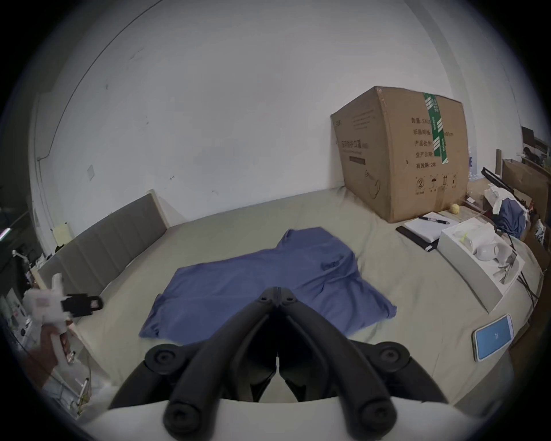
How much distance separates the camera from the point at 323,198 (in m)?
0.924

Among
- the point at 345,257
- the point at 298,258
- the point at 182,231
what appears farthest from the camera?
the point at 182,231

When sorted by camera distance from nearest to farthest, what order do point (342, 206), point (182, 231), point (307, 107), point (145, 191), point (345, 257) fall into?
point (345, 257), point (342, 206), point (307, 107), point (182, 231), point (145, 191)

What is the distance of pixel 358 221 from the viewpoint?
596 mm

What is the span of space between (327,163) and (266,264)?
0.831 metres

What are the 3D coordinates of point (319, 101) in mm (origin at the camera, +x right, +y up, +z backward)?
(288, 768, -847)

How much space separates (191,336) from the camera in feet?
0.985

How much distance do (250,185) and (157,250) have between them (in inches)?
30.51

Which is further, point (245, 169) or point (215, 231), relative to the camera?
point (245, 169)

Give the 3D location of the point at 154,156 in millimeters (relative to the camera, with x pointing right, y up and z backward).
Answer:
(-990, 527, -1040)

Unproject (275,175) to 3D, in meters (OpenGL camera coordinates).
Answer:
(-0.001, 0.310, -1.079)

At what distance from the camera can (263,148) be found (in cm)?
100.8

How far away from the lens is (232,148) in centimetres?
101.4

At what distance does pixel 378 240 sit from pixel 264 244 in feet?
1.343

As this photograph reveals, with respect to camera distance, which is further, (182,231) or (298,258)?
(182,231)

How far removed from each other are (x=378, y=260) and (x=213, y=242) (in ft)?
2.249

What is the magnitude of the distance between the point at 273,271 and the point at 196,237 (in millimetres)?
613

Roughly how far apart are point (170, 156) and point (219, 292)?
1.145 meters

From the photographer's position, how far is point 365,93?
402 mm

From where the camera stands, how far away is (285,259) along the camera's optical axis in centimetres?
50.4

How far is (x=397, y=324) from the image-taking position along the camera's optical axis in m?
0.217

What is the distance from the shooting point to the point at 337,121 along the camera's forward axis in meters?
0.813

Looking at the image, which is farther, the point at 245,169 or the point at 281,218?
the point at 245,169
